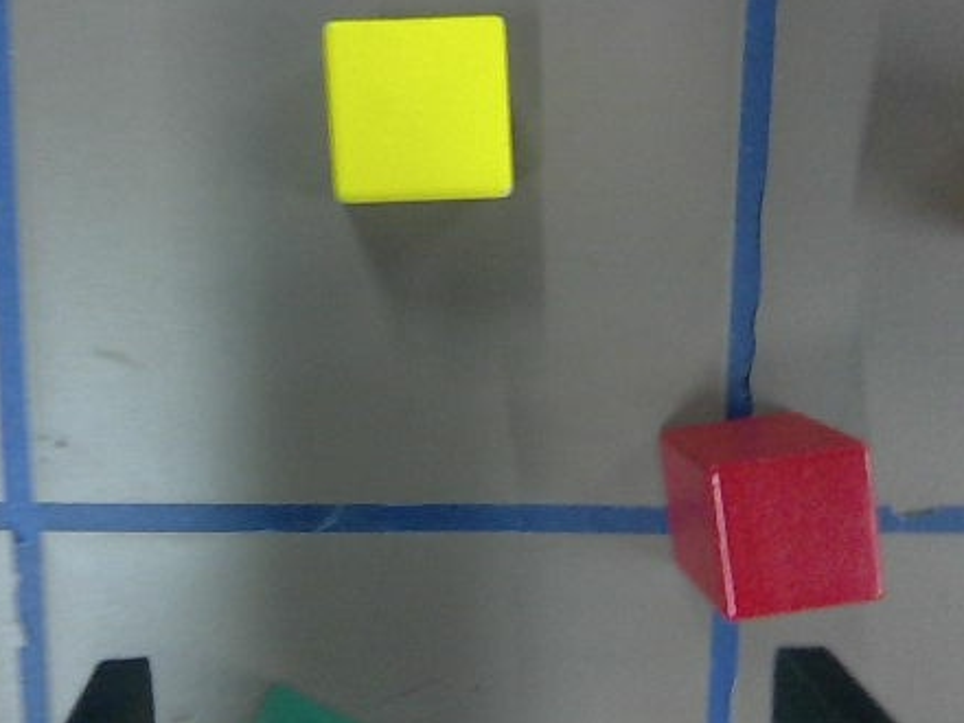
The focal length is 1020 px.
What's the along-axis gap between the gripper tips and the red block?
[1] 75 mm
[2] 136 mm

[2]

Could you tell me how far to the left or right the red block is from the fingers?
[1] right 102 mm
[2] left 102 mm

[1]

